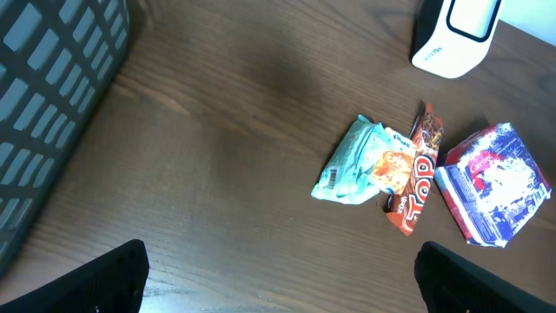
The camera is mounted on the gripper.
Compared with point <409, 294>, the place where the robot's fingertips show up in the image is higher.
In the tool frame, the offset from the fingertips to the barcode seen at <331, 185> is 2.3 inches right, 4.0 inches down and 8.2 inches forward.
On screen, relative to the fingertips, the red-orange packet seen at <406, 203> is higher.
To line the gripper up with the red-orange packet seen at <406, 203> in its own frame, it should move 6.2 inches right and 5.3 inches down.
